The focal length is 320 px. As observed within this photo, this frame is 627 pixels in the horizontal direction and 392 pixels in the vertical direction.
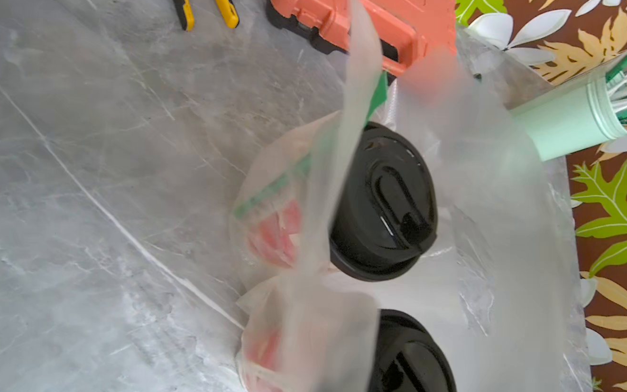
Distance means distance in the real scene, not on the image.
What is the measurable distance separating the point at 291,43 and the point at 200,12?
10.2 centimetres

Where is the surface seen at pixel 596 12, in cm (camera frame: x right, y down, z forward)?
(51.1, -30.8, 58.3)

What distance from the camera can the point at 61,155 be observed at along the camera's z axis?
26.5 centimetres

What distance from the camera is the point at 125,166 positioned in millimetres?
284

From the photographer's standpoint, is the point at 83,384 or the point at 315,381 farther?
the point at 83,384

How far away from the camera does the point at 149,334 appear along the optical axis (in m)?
0.262

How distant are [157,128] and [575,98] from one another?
573 millimetres

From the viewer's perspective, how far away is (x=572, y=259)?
0.605 meters

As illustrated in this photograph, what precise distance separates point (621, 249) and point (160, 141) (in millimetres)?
838

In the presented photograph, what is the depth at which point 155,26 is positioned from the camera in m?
0.325

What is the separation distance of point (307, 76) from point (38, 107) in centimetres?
25.7

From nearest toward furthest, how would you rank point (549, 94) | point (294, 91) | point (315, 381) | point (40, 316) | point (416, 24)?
point (315, 381)
point (40, 316)
point (294, 91)
point (416, 24)
point (549, 94)

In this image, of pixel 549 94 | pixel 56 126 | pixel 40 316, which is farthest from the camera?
pixel 549 94

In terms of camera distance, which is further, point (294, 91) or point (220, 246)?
point (294, 91)

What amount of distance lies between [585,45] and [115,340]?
90.4 cm

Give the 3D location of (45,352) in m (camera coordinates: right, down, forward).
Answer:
(-0.194, 0.107, 0.231)

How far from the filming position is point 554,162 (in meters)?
0.645

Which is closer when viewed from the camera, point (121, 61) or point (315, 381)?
point (315, 381)

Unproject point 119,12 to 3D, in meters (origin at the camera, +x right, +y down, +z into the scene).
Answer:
(-0.176, -0.155, 0.312)

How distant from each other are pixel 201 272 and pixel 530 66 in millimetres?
803

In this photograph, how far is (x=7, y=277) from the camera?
9.14 inches

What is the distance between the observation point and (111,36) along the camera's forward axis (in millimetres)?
304

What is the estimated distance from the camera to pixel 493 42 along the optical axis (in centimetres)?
66.4
